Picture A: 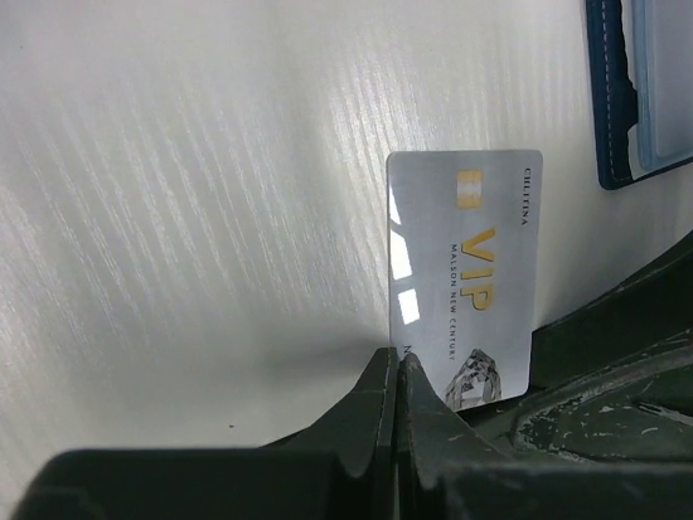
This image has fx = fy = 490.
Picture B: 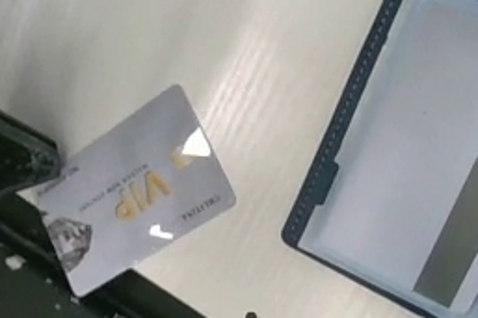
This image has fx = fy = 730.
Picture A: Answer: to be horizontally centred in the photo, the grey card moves left.
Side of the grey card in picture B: left.
